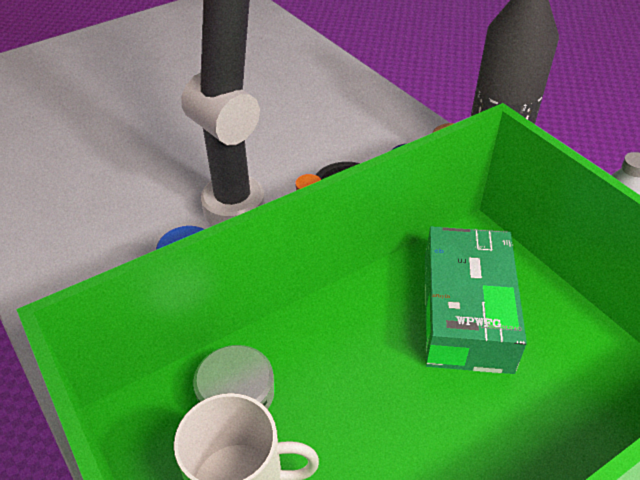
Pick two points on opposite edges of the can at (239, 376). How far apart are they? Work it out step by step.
Actual size ≈ 8.4 cm
Endpoints: (195, 372), (273, 379)
Size in pixels = √((273 - 195)² + (379 - 372)²) = 78 px
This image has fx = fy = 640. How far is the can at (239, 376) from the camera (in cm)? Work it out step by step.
Distance from the camera = focal length · actual size / size in pixels = 640 · 8.4 / 78 = 68.9 cm
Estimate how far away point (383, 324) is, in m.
0.774
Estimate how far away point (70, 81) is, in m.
1.162
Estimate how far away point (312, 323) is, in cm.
77.6
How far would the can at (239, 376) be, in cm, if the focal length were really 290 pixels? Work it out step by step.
Distance from the camera = focal length · actual size / size in pixels = 290 · 8.4 / 78 = 31.2 cm
